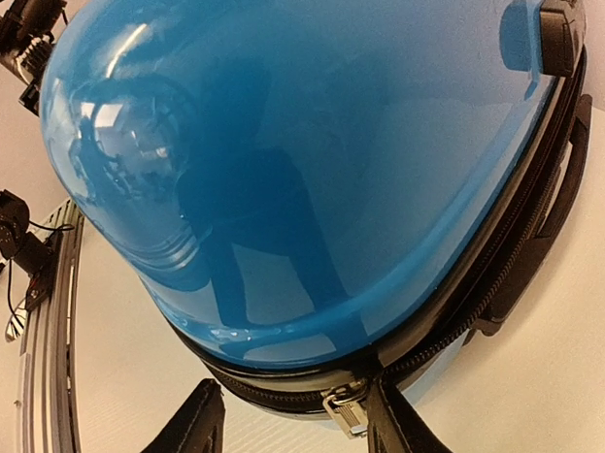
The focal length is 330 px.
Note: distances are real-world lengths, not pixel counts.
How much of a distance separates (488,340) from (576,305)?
7.3cm

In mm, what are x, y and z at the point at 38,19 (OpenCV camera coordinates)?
(-338, -266, 276)

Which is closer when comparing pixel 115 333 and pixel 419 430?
pixel 419 430

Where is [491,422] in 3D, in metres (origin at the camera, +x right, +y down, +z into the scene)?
(0.115, 0.118, 0.156)

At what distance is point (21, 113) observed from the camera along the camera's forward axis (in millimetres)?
503

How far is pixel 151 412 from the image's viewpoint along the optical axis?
0.789 feet

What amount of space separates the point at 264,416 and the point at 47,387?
292mm

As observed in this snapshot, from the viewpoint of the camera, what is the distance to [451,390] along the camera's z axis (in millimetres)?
181

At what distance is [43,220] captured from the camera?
2.136ft

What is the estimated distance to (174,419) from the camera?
69 mm

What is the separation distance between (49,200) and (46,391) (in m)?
0.530

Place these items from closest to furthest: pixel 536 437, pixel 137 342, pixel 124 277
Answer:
pixel 536 437 → pixel 137 342 → pixel 124 277

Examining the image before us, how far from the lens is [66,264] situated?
1.582 ft

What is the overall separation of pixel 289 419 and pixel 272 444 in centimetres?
2.2

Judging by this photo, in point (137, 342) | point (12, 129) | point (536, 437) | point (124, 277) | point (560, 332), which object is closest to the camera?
point (536, 437)

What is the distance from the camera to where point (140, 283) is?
0.367 meters

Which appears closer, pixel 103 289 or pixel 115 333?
pixel 115 333

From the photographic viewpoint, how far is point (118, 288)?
0.378m

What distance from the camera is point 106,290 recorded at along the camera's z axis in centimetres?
38.4

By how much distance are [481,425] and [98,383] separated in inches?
13.78

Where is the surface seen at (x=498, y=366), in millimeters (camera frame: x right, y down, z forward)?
(127, 90, 178)

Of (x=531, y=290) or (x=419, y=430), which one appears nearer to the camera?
(x=419, y=430)

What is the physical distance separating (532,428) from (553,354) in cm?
5.1
